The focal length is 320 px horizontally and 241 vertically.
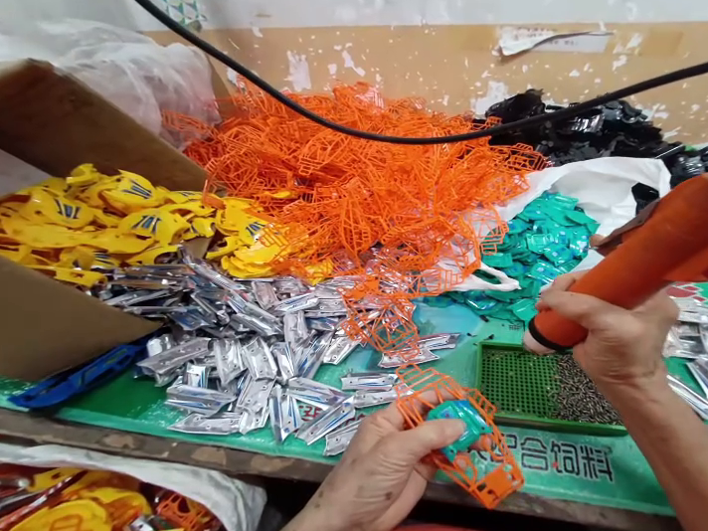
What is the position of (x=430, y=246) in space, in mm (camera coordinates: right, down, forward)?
(108, -35, 427)

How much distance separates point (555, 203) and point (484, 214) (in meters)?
0.146

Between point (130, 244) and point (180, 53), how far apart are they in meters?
0.445

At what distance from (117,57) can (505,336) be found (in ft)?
2.378

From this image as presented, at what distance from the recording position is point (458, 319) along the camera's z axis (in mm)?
370

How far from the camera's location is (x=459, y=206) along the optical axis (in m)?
0.427

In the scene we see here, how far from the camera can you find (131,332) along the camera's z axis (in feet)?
1.315

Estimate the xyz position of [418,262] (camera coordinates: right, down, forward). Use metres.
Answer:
(0.094, -0.005, 0.441)

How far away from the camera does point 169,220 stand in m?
0.502

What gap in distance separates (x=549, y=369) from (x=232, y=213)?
1.696ft

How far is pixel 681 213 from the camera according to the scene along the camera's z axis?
114 millimetres

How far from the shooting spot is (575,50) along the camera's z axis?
1.724 feet

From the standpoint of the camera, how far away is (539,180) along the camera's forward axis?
0.437 m

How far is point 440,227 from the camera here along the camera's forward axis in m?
0.389

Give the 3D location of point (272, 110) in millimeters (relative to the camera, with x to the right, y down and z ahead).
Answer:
(-137, -374, 627)

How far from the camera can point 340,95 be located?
685mm

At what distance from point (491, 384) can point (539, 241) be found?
0.262 metres

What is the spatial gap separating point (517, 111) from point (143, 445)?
2.765ft
